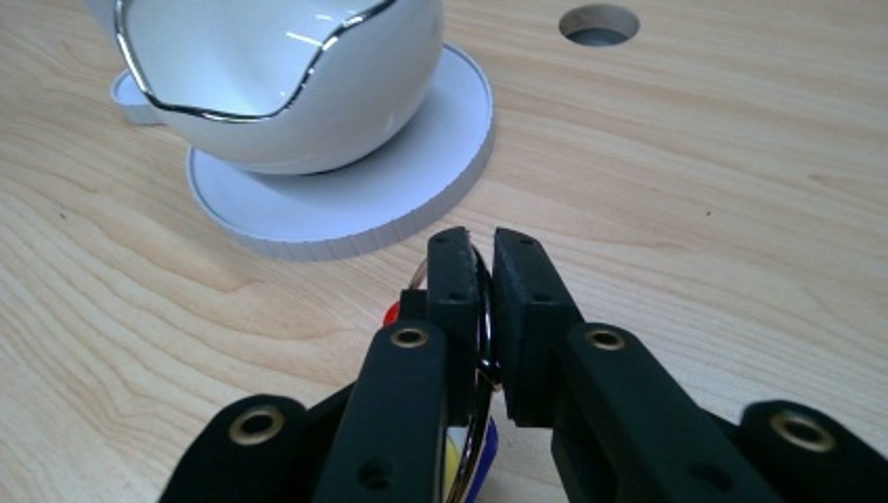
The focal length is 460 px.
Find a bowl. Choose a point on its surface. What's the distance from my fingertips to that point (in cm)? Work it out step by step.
Where the fingertips would meet: at (479, 277), depth ≈ 11.2 cm
Bowl: at (292, 110), depth ≈ 16.2 cm
Ahead = object depth - fingertip depth = 16.2 - 11.2 = 5.0 cm
Right of the fingertips ≈ -6.3 cm
Down from the fingertips ≈ -5.7 cm
Straight-line distance = √(ahead² + right² + down²) = √(5.0² + (-6.3)² + (-5.7)²) = 9.9 cm
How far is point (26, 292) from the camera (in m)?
0.227
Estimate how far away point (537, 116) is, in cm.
25.0
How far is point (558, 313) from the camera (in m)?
0.076
